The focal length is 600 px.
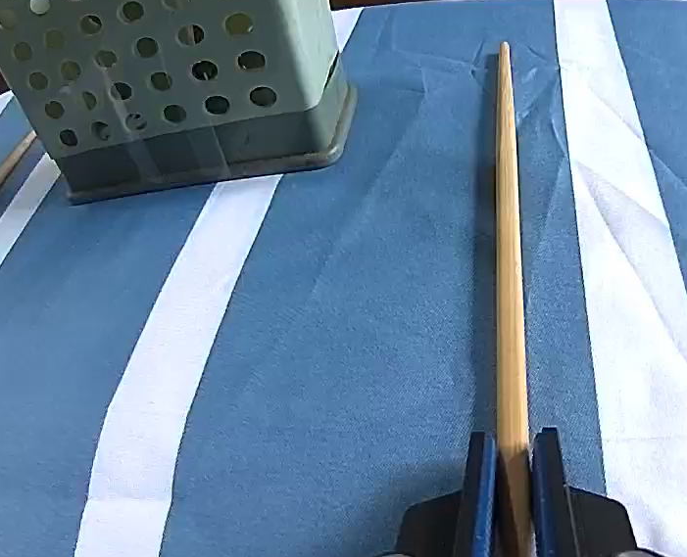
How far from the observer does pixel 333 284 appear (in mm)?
180

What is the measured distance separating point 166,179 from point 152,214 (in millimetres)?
17

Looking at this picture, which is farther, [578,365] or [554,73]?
[554,73]

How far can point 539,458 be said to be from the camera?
104 millimetres

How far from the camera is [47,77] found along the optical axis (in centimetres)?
21.0

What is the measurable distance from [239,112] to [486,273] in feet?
0.356

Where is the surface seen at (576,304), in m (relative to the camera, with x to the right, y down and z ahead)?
(0.062, 0.007, 0.152)

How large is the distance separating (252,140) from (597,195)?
125 millimetres

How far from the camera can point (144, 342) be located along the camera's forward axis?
185 mm

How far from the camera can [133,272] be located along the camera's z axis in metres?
0.210

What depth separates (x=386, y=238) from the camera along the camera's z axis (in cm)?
18.8

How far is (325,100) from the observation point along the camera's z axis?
21.7cm

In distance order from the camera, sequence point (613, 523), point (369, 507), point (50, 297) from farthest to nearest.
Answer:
point (50, 297)
point (369, 507)
point (613, 523)

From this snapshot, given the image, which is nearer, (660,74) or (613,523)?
(613,523)

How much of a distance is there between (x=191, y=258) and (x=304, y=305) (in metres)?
0.053

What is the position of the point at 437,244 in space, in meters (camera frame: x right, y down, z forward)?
(0.028, -0.010, 0.181)

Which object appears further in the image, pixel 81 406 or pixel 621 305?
pixel 81 406

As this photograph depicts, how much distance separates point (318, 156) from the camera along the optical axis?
22.2cm

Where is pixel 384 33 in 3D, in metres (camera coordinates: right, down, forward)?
(0.016, -0.124, 0.292)

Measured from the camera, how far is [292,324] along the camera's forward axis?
0.568 feet

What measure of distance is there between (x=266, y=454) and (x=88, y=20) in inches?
6.20

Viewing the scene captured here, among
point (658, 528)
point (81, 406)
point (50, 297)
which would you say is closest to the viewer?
point (658, 528)

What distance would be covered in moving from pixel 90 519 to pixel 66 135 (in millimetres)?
155
